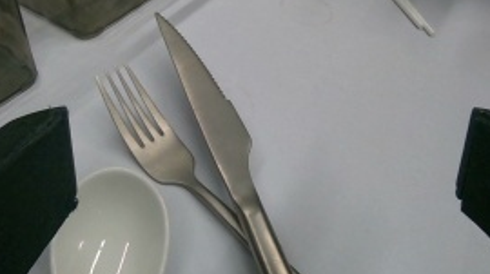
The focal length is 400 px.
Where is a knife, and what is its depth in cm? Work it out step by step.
Pixel: (229, 140)
Opposite edges: (218, 167), (250, 153)
Span in the image = sqrt((250 - 218)^2 + (167 - 153)^2) = 35 px
Physical span ≈ 1.6 cm
Distance from the camera = focal length * physical span / span in the image = 400 * 1.6 / 35 = 18.3 cm
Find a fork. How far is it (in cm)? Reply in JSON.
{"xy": [158, 151], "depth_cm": 19.0}
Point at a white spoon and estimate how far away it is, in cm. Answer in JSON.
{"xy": [111, 240], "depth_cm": 15.9}
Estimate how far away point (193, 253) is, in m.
0.161
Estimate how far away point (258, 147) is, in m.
0.202
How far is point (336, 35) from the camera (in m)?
0.276
